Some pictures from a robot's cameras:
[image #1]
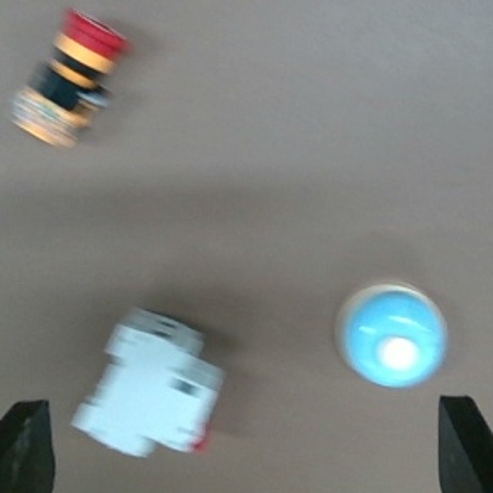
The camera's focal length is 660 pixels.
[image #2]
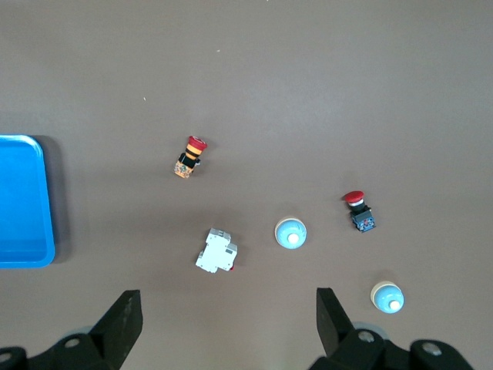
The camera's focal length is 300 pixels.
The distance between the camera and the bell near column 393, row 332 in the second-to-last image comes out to 0.384 metres.
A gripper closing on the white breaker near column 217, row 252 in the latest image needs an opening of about 0.064 metres.
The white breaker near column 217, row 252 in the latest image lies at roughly 0.589 metres from the camera.
